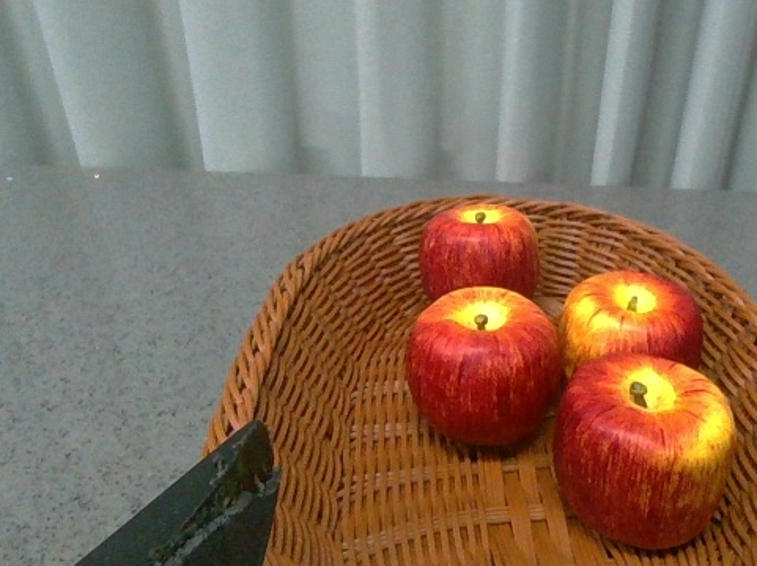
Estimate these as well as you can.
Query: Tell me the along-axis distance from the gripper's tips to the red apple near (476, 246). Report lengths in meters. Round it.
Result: Approximately 0.23 m.
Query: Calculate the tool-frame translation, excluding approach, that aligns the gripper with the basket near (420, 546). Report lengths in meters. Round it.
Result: Left 0.03 m and down 0.14 m.
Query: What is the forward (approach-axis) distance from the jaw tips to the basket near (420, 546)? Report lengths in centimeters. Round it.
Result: Approximately 9 cm.
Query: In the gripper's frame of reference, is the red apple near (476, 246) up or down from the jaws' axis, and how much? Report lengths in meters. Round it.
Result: Down 0.08 m.
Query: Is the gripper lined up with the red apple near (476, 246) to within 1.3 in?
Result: No.
